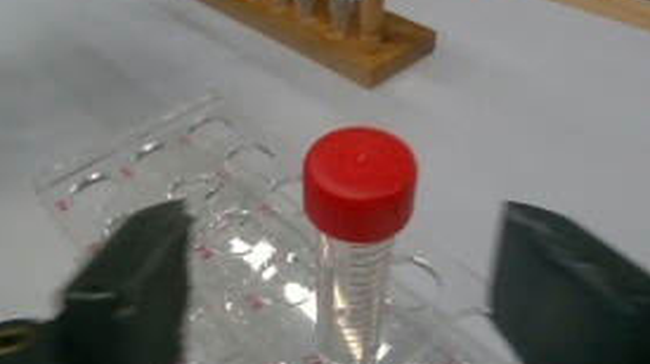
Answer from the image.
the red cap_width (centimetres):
1.9
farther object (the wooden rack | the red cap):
wooden rack
